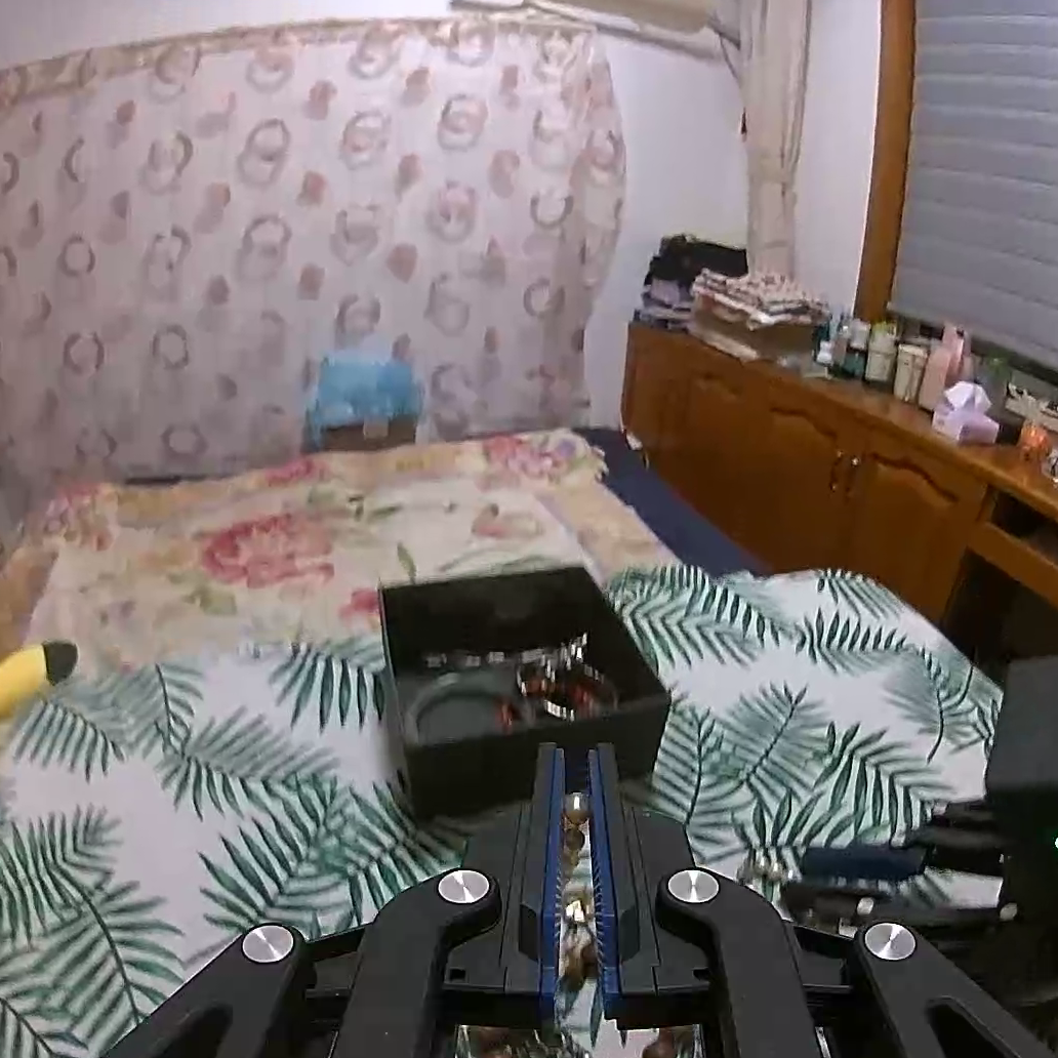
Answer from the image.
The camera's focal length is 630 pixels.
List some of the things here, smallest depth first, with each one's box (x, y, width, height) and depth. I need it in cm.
1. silver bracelet: [422, 633, 166, 39], 35.1 cm
2. black box: [380, 567, 290, 250], 38.4 cm
3. wooden cabinet: [840, 428, 145, 194], 129.4 cm
4. pink bottle: [919, 325, 51, 86], 131.3 cm
5. blue plastic bag: [307, 347, 115, 100], 188.2 cm

